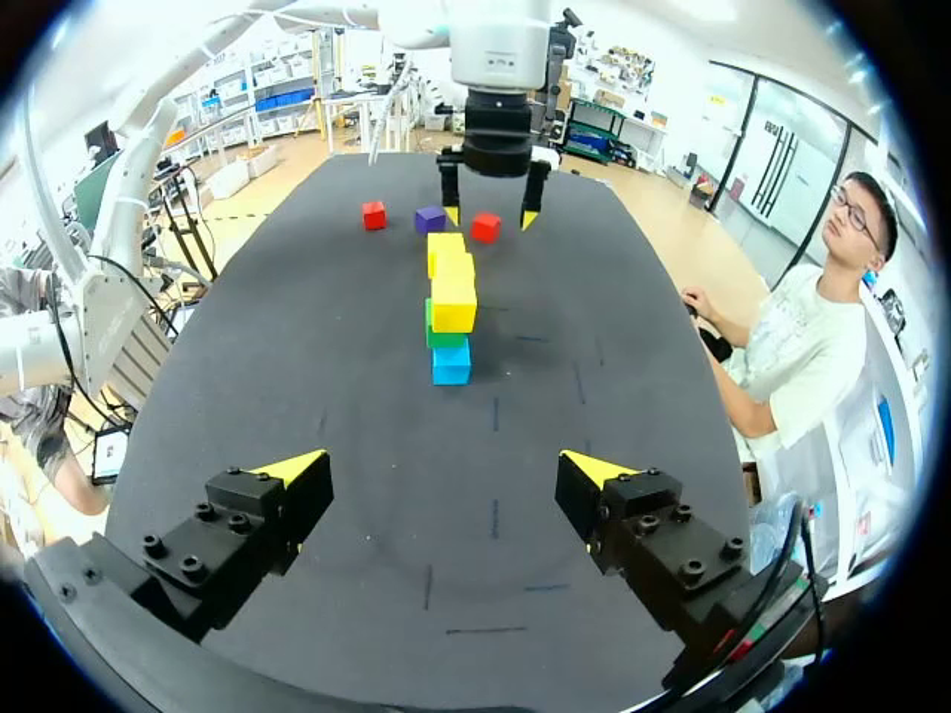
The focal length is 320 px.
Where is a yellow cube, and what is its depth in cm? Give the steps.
Position in the image: (453, 296)
Endpoints: (453, 277), (453, 331)
Span in pixels = 331 - 277 = 54 px
Actual span ≈ 4.0 cm
Depth = focal length · actual span / span in pixels = 320 · 4.0 / 54 = 23.7 cm
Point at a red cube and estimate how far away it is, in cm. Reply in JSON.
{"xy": [375, 211], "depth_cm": 40.0}
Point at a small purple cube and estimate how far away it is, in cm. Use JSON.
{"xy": [431, 219], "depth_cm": 38.9}
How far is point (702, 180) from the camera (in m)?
2.296
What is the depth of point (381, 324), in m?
0.311
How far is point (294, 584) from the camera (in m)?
0.159
